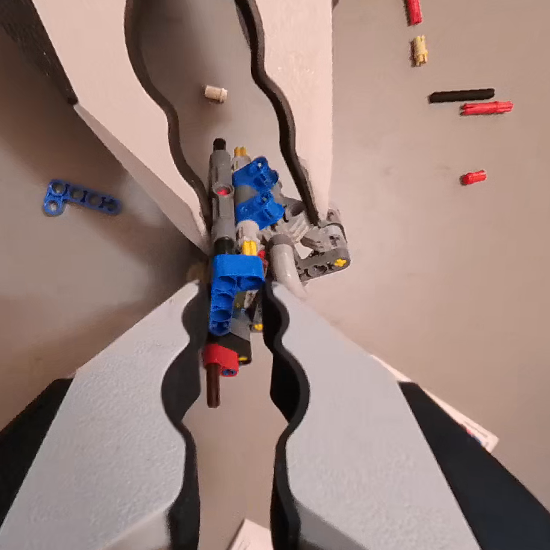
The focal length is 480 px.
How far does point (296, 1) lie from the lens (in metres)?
0.139

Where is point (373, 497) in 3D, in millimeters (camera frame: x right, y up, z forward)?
(14, -33, 70)

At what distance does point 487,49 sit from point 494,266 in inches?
4.15

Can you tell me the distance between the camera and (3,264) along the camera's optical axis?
0.212 metres

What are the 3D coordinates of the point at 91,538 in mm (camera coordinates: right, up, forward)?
(-25, -36, 60)

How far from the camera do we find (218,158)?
17.1 centimetres

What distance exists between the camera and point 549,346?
26.5 centimetres

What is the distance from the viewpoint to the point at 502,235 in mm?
261

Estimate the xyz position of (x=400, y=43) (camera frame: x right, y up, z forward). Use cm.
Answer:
(5.8, 10.7, 25.2)

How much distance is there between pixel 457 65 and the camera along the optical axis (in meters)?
0.257

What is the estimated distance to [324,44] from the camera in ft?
0.473

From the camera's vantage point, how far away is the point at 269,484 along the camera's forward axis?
233 mm

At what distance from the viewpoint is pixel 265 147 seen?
23.8 cm
